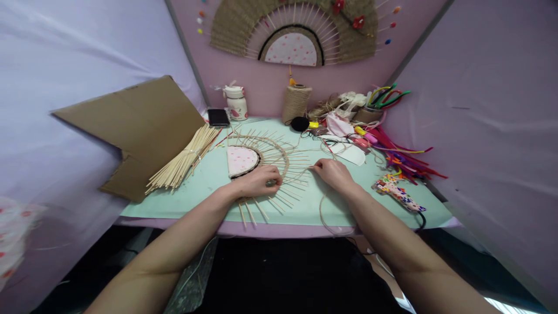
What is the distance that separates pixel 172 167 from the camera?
36.4 cm

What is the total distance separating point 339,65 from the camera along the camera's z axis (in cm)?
51.1

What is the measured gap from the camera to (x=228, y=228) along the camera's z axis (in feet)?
0.994

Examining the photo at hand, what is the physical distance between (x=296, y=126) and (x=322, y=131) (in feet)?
1.024

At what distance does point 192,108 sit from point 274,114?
0.351 meters

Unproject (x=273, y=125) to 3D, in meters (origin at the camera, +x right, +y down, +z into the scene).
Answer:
(0.006, -0.187, 0.621)

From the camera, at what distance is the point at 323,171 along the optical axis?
1.186 feet

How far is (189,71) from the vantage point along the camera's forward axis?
513mm

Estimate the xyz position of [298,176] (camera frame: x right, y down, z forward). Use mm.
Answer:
(76, 76, 396)

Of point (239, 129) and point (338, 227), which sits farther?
point (239, 129)

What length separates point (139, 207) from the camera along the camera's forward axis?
323 mm

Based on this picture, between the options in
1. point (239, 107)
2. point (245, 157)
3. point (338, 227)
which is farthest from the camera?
point (239, 107)

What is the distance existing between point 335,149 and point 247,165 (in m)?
0.321

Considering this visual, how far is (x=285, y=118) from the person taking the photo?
2.017 ft

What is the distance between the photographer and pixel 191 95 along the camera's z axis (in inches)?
20.85

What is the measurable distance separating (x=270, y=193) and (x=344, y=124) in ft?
1.548

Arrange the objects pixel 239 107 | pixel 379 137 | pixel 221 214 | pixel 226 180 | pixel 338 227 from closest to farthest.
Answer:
1. pixel 221 214
2. pixel 338 227
3. pixel 226 180
4. pixel 379 137
5. pixel 239 107

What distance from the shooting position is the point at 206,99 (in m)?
0.636

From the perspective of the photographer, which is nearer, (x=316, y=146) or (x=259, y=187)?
(x=259, y=187)

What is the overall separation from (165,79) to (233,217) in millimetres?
510

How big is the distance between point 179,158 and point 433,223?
0.719 m

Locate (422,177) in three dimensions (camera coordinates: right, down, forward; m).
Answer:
(0.439, 0.082, 0.401)
